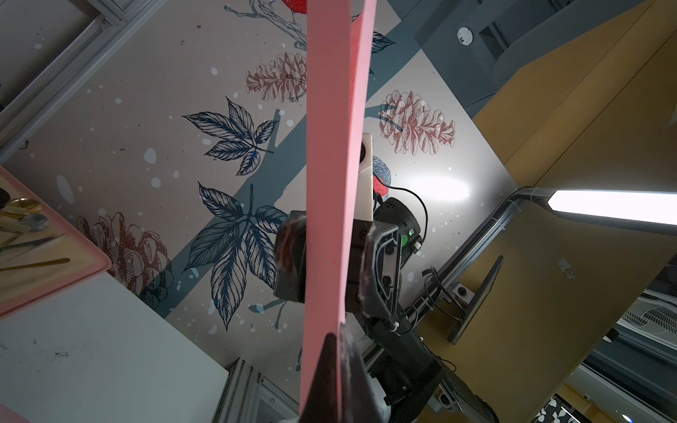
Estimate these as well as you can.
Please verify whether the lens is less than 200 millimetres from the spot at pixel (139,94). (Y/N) N
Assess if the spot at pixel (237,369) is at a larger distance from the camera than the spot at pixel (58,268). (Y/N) Y
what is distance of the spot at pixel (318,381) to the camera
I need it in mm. Depth: 70 millimetres.
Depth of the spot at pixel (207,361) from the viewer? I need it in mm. Close to 580 millimetres.
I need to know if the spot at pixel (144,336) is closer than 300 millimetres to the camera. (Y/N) N
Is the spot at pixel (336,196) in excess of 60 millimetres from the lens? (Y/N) Y
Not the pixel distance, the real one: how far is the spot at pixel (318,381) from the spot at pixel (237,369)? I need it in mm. Close to 716 millimetres.
